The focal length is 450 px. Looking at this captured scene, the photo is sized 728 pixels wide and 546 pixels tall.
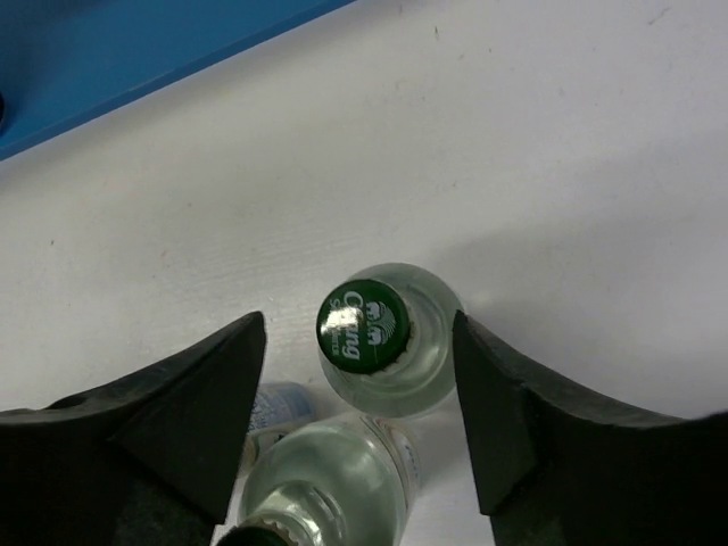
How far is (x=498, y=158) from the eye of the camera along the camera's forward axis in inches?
11.90

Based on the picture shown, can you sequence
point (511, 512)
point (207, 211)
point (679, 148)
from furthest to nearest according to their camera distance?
point (207, 211) → point (679, 148) → point (511, 512)

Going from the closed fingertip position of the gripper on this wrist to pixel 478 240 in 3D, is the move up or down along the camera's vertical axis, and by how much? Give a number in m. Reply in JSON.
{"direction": "up", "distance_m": 0.038}

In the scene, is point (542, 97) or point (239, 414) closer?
point (239, 414)

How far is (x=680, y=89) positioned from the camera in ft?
0.95

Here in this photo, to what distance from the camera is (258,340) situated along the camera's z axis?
140 millimetres

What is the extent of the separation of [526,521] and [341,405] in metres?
0.22

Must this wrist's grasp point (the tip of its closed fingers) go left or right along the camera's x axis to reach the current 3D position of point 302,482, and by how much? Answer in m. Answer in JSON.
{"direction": "left", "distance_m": 0.020}

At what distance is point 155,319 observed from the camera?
326 millimetres

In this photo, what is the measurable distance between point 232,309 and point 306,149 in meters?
0.13

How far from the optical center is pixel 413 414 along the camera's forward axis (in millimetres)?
168

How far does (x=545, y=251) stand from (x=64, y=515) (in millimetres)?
274

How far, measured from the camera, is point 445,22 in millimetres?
331

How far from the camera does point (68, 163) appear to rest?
1.220 ft

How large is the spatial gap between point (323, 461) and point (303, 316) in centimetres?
14.6

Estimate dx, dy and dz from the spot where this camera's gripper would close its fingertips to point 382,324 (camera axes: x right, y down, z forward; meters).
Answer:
(0.008, -0.004, -0.026)

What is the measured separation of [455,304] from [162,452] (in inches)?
4.67

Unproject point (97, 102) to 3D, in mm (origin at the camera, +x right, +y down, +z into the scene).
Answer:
(-230, -140, 369)

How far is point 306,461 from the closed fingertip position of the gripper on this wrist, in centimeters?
5.9

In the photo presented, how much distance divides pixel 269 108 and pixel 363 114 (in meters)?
0.08

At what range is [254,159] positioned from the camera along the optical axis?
338 mm

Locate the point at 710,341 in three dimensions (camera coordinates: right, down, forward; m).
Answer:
(0.195, 0.041, 0.256)

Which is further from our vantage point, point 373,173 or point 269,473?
point 373,173

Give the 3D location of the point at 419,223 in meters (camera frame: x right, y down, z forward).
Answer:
(0.031, -0.032, 0.303)

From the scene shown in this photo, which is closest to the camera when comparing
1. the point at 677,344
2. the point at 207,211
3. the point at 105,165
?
the point at 677,344

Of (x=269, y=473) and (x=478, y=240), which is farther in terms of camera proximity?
(x=478, y=240)

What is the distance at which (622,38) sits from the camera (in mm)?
303
